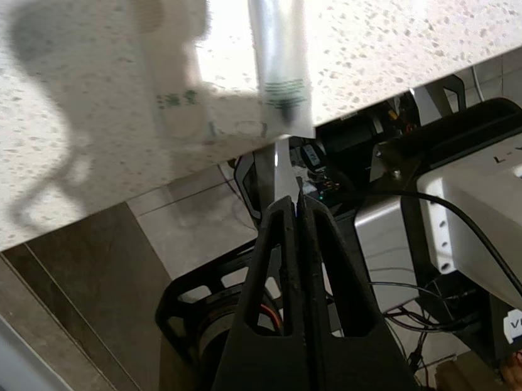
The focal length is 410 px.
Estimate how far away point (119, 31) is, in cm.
23.4
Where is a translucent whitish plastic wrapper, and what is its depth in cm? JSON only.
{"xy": [294, 104], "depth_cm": 26.3}
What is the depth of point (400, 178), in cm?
43.2
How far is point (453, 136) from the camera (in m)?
0.482
